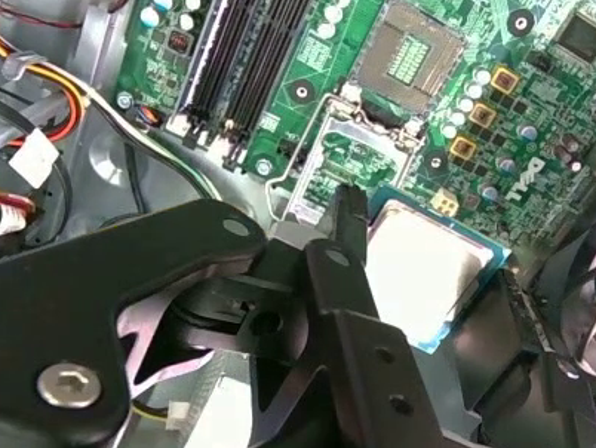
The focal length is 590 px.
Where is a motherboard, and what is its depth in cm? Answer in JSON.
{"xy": [573, 107], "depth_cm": 28.6}
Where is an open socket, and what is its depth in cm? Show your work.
Position in the image: (414, 54)
Opposite edges: (388, 99), (430, 18)
Size in pixels = sqrt((430 - 388)^2 + (99 - 18)^2) = 91 px
Physical size ≈ 4.0 cm
Distance = focal length * physical size / size in pixels = 590 * 4.0 / 91 = 25.9 cm
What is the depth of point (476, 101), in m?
0.280
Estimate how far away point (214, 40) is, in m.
0.260
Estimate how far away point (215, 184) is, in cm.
31.2
